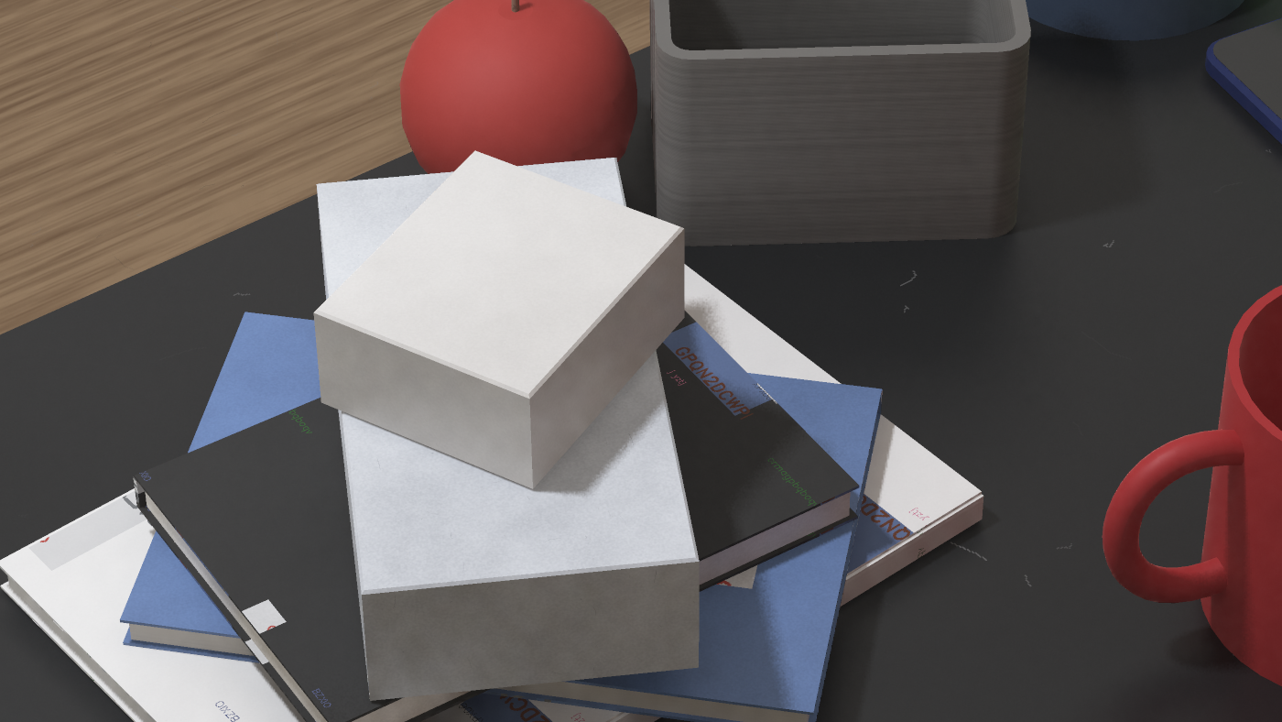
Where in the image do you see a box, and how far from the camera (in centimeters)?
(501, 317), 101.5 centimeters

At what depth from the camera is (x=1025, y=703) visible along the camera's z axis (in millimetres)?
1060

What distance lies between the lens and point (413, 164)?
1241mm

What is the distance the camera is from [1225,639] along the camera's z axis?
1074 millimetres

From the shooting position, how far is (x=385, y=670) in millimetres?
1007

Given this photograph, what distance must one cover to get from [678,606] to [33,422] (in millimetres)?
245

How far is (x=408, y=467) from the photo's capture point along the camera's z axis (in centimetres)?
102.2

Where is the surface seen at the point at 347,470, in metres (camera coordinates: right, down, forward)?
(-0.079, 0.030, 1.029)

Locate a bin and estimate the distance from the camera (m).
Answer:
[838,118], 1.176 m

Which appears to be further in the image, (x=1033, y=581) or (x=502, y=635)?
(x=1033, y=581)

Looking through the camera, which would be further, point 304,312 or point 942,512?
point 304,312

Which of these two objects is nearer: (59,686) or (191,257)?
(59,686)

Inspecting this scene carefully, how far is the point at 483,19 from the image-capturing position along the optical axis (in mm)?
1184

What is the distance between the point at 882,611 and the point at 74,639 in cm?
22.9

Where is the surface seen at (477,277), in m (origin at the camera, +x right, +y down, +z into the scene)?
(-0.044, -0.023, 1.028)

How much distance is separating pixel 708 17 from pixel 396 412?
272mm

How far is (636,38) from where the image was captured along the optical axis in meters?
2.797

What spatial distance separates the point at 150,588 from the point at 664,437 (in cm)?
15.4

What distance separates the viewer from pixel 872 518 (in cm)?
109.9
